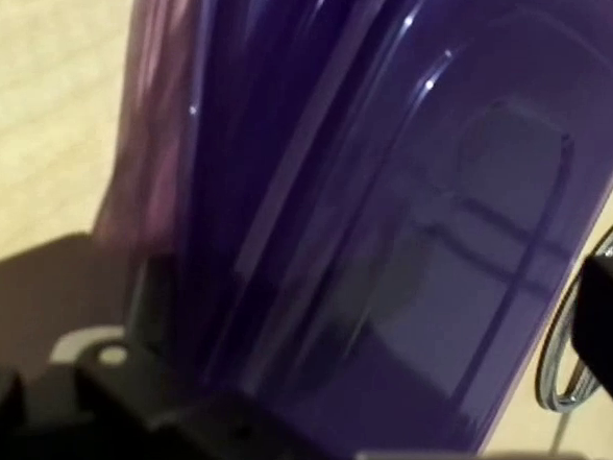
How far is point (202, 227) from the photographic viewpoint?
6.51 inches

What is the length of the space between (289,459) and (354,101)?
9.4cm

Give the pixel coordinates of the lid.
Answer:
(498, 167)

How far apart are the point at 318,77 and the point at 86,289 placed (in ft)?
0.24

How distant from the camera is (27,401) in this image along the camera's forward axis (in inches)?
4.39

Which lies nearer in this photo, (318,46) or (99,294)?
(318,46)

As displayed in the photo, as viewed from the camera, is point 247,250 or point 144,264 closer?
point 144,264

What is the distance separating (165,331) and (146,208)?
0.06 metres

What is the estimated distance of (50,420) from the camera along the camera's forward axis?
10.9 cm

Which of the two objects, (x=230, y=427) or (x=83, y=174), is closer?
(x=230, y=427)

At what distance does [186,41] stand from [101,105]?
0.91 inches

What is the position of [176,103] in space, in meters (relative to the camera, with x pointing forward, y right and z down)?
(0.165, -0.029, -0.028)

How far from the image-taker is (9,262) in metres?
0.16

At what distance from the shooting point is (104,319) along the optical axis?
0.19 metres

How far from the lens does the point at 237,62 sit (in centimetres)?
15.3

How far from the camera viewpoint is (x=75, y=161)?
16.2cm

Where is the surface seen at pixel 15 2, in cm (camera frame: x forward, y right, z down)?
(13.8, -5.5, -4.3)

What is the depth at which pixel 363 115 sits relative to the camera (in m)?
0.17
